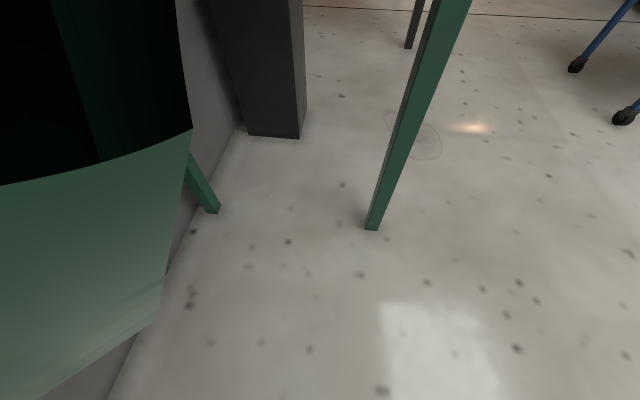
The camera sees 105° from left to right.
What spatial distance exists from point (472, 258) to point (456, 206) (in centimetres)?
17.0

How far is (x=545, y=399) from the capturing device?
0.51 metres

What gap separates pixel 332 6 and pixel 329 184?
156.4cm

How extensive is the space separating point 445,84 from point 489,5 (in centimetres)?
116.4

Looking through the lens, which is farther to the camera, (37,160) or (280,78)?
(280,78)

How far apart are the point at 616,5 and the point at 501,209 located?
7.518 feet

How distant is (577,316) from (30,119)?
3.107 ft

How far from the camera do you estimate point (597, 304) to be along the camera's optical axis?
0.61 m

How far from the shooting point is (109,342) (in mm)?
93

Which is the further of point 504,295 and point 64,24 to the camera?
point 504,295

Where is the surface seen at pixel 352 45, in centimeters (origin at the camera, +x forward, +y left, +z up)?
(138.8, -18.1, 86.2)

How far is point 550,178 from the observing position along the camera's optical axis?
84.3cm

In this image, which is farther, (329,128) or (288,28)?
(329,128)

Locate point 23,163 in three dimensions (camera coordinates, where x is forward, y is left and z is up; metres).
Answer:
(0.119, 0.141, 0.017)

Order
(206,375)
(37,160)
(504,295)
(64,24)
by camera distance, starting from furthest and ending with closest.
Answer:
(504,295) > (206,375) > (37,160) > (64,24)

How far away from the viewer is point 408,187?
2.683 feet

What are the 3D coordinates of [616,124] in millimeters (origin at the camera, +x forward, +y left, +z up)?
(993, -1184, 301)

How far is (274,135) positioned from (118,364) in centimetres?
76.6

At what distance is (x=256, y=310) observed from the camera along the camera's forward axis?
1.972 feet

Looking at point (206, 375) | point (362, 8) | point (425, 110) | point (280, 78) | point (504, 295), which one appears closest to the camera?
point (425, 110)

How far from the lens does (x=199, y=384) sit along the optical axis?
519mm

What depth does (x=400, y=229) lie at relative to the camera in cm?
72.9

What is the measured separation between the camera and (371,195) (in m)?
0.80
